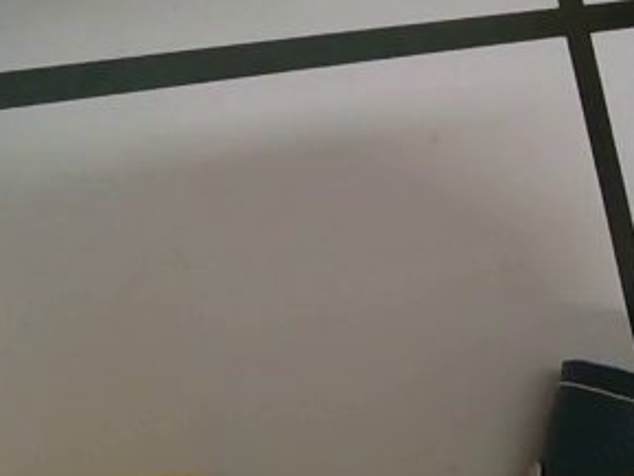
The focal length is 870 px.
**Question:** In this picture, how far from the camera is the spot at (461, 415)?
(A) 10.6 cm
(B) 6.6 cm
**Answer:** (A) 10.6 cm

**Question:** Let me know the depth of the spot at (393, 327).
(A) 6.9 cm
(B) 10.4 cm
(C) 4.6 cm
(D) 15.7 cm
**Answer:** (B) 10.4 cm

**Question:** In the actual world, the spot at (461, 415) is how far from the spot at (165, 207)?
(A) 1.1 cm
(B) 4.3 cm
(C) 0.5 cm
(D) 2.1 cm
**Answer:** (B) 4.3 cm

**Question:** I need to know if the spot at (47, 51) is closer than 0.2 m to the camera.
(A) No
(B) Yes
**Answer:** (B) Yes

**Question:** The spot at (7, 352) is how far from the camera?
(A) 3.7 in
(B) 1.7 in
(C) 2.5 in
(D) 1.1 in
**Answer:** (A) 3.7 in

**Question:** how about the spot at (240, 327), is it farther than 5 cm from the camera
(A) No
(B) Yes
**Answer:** (B) Yes

